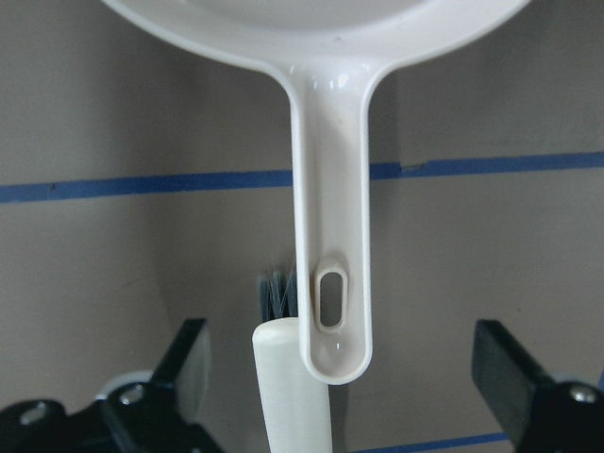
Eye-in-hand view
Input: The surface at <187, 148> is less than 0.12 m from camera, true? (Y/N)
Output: N
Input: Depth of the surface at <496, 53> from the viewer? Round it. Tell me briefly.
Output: From the lens, the surface at <496, 53> is about 0.24 m away.
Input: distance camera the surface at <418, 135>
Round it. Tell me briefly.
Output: The distance between the lens and the surface at <418, 135> is 0.25 m.
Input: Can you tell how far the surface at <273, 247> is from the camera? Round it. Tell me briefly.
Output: The surface at <273, 247> appears at a camera distance of 0.26 m.
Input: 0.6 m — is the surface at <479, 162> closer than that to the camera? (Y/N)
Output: Y
